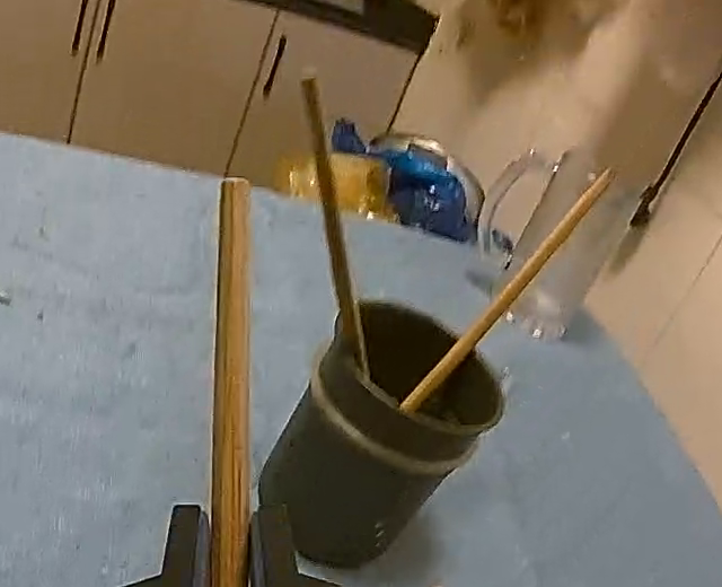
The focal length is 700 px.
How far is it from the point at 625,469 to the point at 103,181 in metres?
0.465

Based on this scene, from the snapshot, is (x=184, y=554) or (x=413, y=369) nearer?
(x=184, y=554)

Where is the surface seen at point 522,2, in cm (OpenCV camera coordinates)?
(28.6, -48.3, 107.6)

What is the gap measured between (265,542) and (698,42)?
80.2 centimetres

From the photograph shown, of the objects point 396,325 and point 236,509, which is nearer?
point 236,509

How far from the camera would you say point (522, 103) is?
3.704 feet

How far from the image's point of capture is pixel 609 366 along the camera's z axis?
2.053 feet

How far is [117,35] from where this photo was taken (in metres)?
1.314

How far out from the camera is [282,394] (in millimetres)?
398

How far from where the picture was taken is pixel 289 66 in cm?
145.8

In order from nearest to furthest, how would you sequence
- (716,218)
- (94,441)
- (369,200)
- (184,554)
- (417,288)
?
(184,554) → (94,441) → (417,288) → (716,218) → (369,200)

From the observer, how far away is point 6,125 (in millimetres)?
1351

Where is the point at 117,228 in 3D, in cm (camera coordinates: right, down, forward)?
(-17.3, -4.8, 47.5)

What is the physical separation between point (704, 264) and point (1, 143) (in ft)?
2.408

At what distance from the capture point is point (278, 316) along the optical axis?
466mm

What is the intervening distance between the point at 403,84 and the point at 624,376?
1.089 metres

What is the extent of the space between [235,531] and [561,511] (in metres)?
0.348

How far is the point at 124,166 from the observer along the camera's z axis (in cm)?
56.1

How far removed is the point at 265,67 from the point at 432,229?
0.638m

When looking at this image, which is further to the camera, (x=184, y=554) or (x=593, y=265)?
(x=593, y=265)

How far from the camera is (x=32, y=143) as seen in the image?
1.748 ft

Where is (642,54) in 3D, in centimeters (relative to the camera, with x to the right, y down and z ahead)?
(39.9, -32.9, 86.9)

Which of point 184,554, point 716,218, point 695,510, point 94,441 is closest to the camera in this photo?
point 184,554
